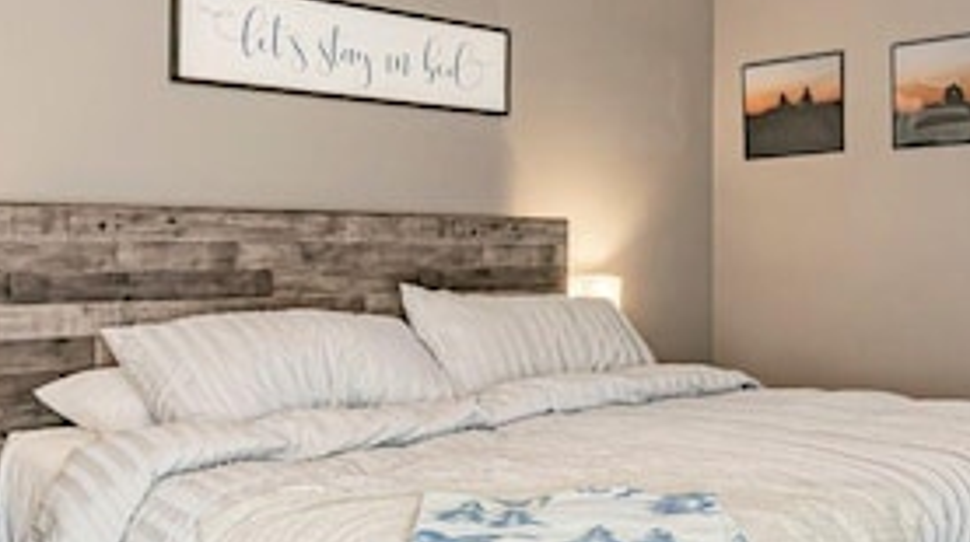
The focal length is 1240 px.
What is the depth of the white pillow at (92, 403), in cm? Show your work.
Opposite edges: (33, 393), (152, 424)
True size ≈ 31.0 cm
Apparent size = √((152 − 33)² + (424 − 393)²) = 123 px
Depth = focal length × true size ÷ apparent size = 1240 × 31.0 ÷ 123 = 312.5 cm
